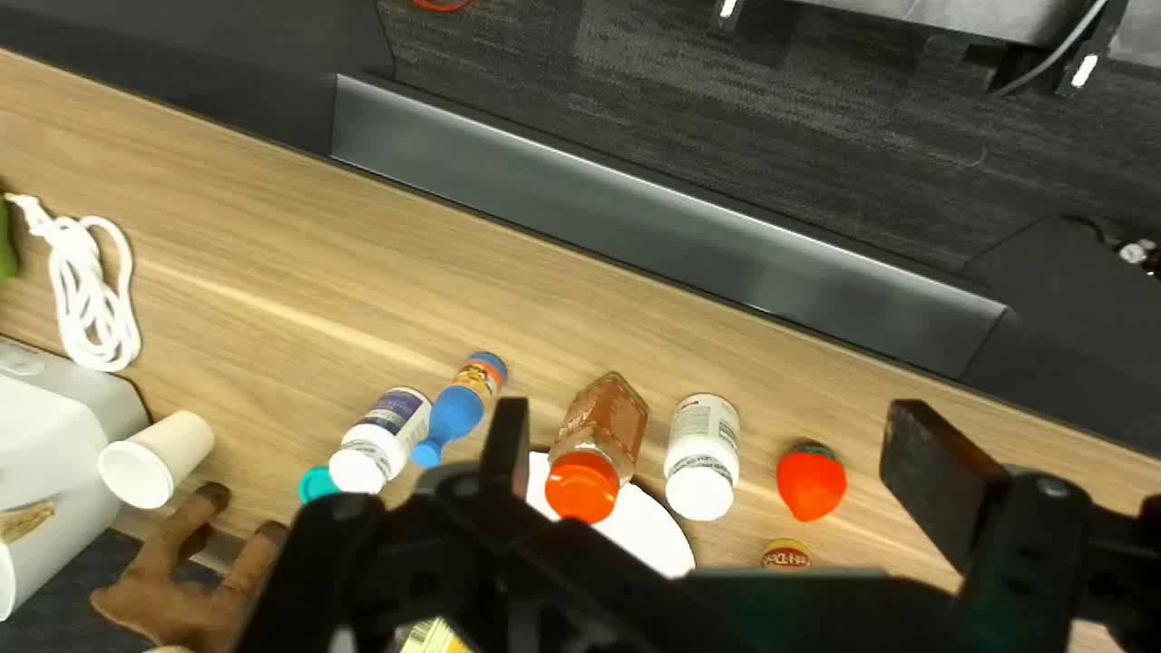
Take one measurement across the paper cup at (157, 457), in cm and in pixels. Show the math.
Real size ~ 5.5 cm
Opposite edges: (145, 430), (173, 491)
Apparent size = sqrt((173 - 145)**2 + (491 - 430)**2) = 67 px
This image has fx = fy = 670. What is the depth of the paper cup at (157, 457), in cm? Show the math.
Depth = focal length * real size / apparent size = 670 * 5.5 / 67 = 55.0 cm
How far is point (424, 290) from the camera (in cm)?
47.8
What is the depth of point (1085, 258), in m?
1.260
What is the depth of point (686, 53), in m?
1.366
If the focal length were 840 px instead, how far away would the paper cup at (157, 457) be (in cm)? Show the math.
Depth = focal length * real size / apparent size = 840 * 5.5 / 67 = 69.0 cm
